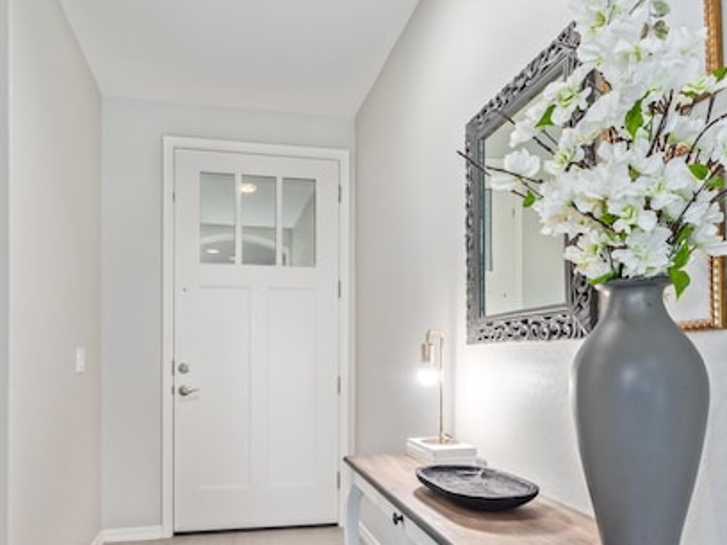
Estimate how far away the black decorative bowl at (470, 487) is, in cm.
131.7
